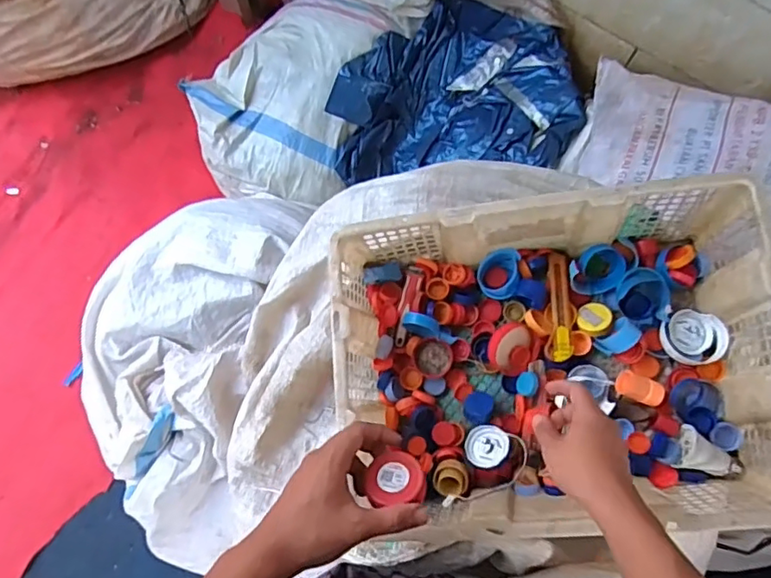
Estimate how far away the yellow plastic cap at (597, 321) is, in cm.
74.1
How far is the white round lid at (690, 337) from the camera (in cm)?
70.7
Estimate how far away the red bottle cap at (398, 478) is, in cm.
50.2
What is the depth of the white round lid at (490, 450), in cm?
71.8
